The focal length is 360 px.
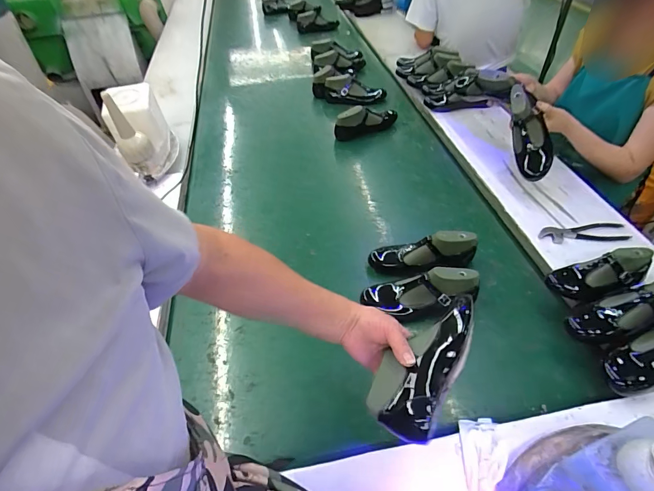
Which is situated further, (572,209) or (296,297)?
(572,209)

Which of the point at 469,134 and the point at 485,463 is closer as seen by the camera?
the point at 485,463

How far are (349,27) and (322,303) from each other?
223.8 centimetres

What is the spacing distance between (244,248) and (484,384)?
52.1cm

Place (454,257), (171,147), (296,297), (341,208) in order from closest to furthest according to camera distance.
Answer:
(296,297)
(454,257)
(341,208)
(171,147)

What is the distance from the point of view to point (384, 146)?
1.256 meters

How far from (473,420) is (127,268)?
0.615 m

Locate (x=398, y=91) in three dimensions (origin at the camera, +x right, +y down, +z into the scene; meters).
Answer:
(0.296, -0.635, 1.504)

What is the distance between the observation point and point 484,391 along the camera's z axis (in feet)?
2.198

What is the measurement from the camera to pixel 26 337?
0.506 ft

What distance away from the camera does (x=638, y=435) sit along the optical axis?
1.465 feet

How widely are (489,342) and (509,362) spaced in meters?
0.049

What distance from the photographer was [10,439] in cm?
13.7

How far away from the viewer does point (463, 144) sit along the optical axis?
1.221 m

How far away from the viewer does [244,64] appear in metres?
1.966

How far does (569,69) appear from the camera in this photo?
110.8 centimetres

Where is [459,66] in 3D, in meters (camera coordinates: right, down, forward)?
(0.493, -0.669, 1.360)

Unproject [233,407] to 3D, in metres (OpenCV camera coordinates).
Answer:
(-0.171, 0.298, 0.670)

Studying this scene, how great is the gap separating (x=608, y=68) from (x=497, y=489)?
1284 millimetres

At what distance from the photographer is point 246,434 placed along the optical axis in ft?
2.081

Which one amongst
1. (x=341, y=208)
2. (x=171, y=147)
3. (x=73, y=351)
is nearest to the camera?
(x=73, y=351)

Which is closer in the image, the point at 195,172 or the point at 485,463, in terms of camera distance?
the point at 485,463

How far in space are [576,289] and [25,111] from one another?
86.7cm
